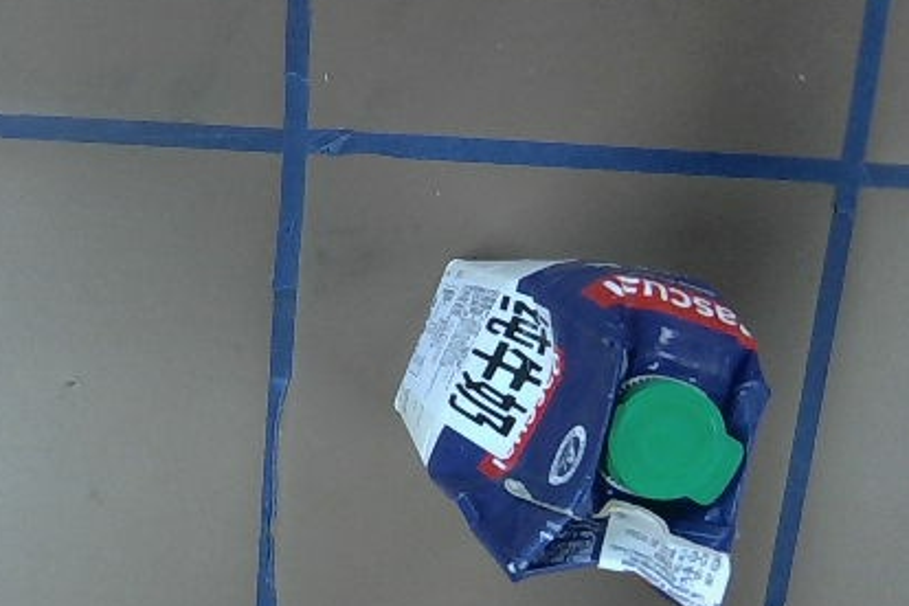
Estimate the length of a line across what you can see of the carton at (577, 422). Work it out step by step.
True size ≈ 9.0 cm
Opposite edges: (544, 571), (613, 264)
Apparent size = sqrt((613 - 544)^2 + (571 - 264)^2) = 315 px
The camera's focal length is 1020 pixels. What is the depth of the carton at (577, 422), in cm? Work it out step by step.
Distance = focal length * true size / apparent size = 1020 * 9.0 / 315 = 29.1 cm
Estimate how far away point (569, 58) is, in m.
0.420
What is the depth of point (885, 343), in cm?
44.8
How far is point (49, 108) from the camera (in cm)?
42.4
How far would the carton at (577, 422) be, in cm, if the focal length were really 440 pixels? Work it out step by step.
Distance = focal length * true size / apparent size = 440 * 9.0 / 315 = 12.6 cm
